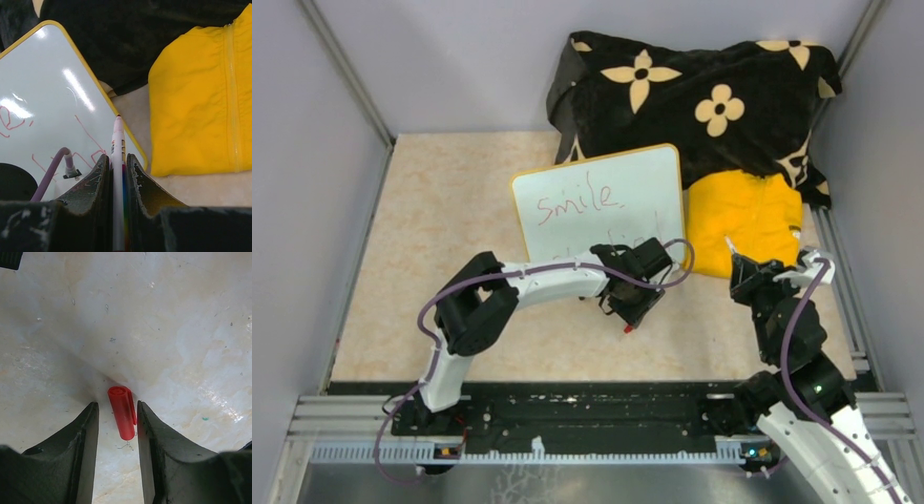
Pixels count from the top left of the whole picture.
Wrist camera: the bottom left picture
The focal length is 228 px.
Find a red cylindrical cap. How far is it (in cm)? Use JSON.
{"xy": [122, 417], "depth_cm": 15.2}
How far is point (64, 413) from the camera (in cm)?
15.5
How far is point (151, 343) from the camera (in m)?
0.135
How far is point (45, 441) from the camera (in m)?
0.087
